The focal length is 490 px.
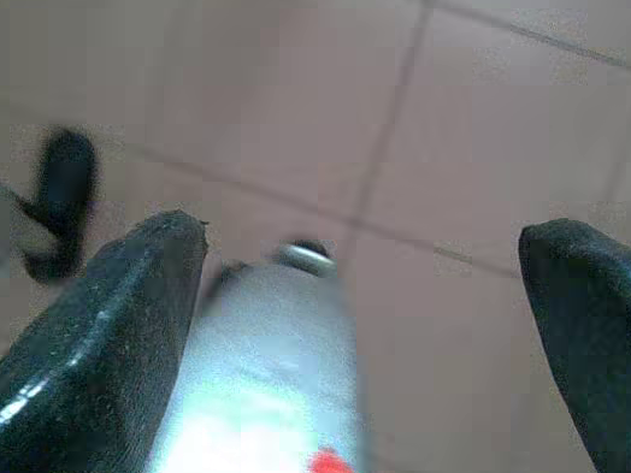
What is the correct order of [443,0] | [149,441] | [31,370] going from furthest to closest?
[443,0] → [149,441] → [31,370]

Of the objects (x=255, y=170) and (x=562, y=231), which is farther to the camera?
(x=255, y=170)

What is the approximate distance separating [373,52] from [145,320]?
602 millimetres

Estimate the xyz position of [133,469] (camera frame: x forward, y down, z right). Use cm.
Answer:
(7.2, 3.4, -2.7)

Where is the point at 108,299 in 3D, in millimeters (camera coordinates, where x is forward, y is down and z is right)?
(65, 8, -27)

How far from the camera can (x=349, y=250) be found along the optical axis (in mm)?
635

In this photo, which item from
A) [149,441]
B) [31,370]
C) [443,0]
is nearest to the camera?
[31,370]

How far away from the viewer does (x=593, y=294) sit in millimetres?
74

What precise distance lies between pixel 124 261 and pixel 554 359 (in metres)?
0.075

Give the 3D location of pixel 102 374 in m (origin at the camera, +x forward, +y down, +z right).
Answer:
(0.061, 0.017, -0.026)

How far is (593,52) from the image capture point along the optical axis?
61.2 cm

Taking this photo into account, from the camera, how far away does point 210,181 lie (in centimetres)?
61.6

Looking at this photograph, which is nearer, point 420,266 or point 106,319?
point 106,319

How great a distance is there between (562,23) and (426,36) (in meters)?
0.176

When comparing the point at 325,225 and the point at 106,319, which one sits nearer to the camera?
the point at 106,319

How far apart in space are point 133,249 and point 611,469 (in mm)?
78

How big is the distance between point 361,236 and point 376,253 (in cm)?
2.9

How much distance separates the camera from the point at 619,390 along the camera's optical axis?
69 millimetres

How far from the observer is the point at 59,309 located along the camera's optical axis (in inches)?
2.51

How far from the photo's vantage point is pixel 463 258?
0.641 m

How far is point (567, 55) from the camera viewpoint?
0.611 metres

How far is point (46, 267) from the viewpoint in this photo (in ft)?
2.075
